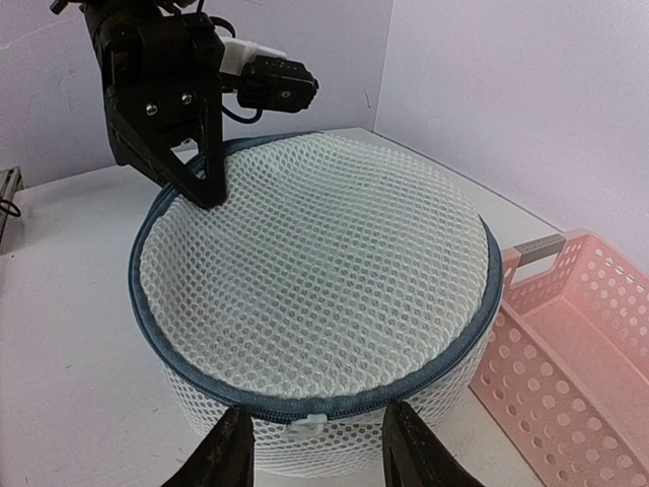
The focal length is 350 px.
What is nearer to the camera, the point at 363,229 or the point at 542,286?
the point at 363,229

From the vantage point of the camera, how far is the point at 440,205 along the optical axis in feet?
0.545

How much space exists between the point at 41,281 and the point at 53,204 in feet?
0.568

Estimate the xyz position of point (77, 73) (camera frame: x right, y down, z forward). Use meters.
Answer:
(-0.361, -0.256, 0.393)

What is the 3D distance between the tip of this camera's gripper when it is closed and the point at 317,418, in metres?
0.003

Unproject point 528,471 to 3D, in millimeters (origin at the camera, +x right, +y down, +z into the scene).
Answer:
(141, 152, 169)

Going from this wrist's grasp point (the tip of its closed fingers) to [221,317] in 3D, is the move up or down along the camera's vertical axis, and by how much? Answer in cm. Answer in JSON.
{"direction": "up", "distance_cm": 2.3}

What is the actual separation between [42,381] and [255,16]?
24.01 inches

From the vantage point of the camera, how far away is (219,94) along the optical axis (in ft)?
0.602

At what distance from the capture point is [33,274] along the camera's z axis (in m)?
0.271

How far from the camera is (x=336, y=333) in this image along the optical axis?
4.91 inches

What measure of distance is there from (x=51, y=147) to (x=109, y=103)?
1.372 ft

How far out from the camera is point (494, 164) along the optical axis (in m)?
0.595

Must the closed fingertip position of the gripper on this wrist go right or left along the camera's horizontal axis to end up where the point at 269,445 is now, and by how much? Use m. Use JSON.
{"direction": "left", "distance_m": 0.019}

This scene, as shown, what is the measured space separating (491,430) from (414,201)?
0.169 meters

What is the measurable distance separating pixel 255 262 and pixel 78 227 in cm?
32.0

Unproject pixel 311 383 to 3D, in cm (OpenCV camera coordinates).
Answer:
(-0.2, 4.5, 10.7)

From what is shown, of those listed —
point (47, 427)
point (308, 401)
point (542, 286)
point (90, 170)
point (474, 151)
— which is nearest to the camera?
point (308, 401)

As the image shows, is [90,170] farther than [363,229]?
Yes

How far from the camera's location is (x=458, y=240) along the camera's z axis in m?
0.150

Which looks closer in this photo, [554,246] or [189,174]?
[189,174]

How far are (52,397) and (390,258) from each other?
243 millimetres

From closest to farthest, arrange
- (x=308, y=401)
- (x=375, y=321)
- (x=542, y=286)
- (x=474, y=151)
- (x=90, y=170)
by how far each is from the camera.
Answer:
(x=308, y=401), (x=375, y=321), (x=542, y=286), (x=90, y=170), (x=474, y=151)

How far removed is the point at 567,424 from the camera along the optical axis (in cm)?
14.4

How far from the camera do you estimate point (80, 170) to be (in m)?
0.475

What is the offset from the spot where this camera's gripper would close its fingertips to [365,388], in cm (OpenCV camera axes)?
(1.5, -0.5, 1.1)

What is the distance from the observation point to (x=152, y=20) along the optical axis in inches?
5.94
